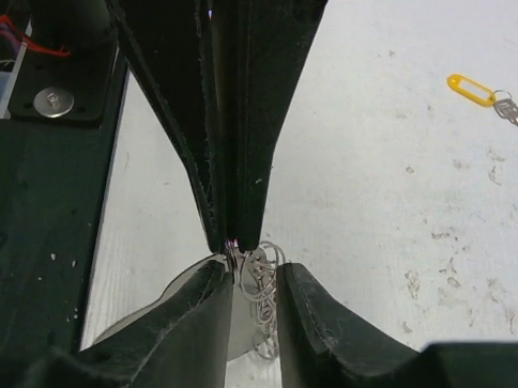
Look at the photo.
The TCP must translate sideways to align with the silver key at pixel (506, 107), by 23.8 centimetres right.
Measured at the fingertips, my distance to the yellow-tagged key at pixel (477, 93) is 38.8 centimetres.
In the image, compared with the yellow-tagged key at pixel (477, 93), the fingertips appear lower.
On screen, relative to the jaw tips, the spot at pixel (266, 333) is lower.
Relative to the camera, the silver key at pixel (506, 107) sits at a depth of 44.2 centimetres.
